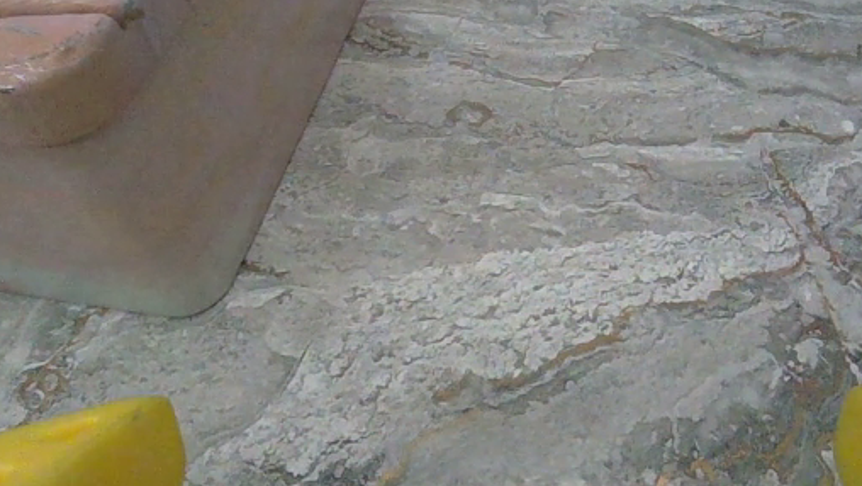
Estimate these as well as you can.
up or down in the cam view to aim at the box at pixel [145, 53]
up
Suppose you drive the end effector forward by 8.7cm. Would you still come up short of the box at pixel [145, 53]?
no
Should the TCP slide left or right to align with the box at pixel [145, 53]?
left
